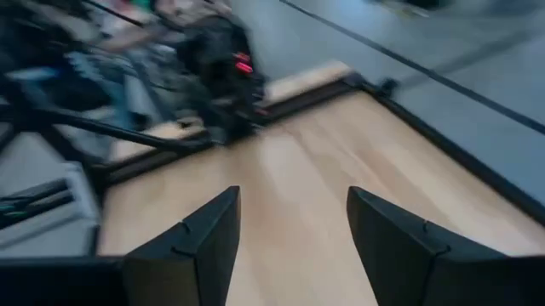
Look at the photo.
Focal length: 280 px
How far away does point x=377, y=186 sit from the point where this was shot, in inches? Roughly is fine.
21 in.
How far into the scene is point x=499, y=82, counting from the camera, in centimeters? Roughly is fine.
198 cm.
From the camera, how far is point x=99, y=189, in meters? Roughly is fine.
0.66 m.
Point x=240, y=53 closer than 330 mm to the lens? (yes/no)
No.
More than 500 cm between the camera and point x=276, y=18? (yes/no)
No.
